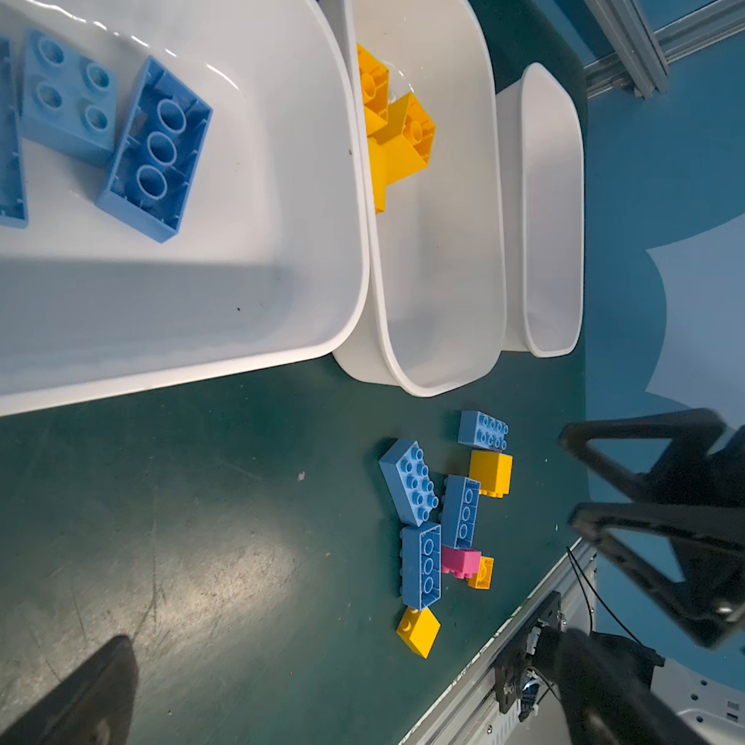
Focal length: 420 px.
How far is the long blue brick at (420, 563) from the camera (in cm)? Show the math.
Real size ≈ 7.1 cm
Endpoints: (420, 525), (421, 610)
Size in pixels = √((421 - 420)² + (610 - 525)²) = 85 px
Distance = focal length · real size / size in pixels = 420 · 7.1 / 85 = 35.1 cm
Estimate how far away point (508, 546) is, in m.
0.523
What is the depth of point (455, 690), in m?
0.445
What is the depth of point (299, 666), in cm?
29.4
